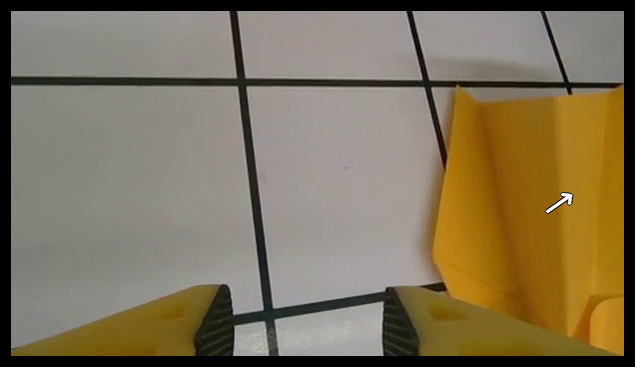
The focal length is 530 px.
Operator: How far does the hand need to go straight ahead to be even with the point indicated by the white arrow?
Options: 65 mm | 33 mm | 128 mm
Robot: 128 mm
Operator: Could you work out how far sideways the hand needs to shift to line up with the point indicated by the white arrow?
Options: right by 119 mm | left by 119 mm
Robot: right by 119 mm
